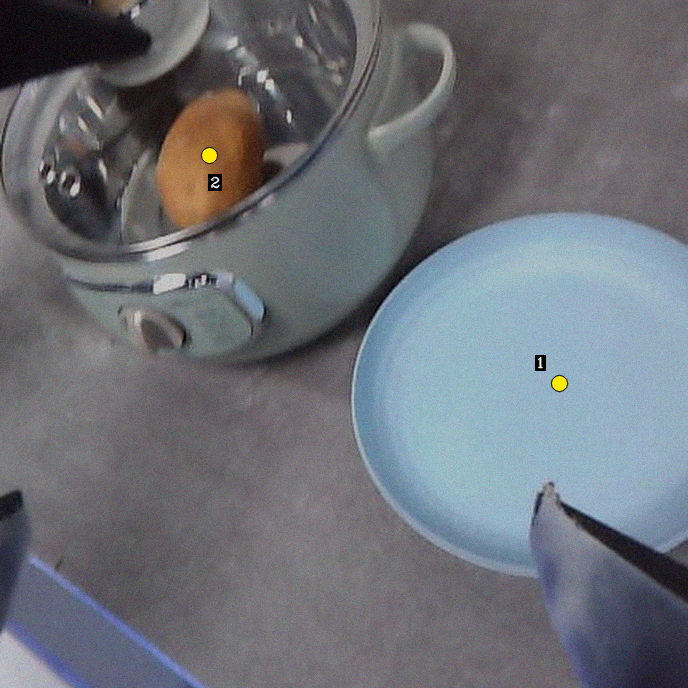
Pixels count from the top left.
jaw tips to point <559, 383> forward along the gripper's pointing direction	244 mm
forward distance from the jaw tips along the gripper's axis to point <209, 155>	327 mm
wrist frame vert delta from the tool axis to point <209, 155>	up 37 mm
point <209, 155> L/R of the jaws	left
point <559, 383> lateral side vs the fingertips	right
